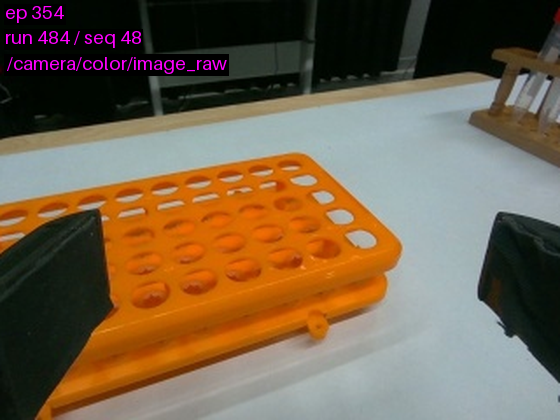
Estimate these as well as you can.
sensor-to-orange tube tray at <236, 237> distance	211 mm
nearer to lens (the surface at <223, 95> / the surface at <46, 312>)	the surface at <46, 312>
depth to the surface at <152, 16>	1721 mm
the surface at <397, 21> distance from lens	2483 mm
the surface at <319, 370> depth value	198 mm
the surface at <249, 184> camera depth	254 mm
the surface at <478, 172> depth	379 mm
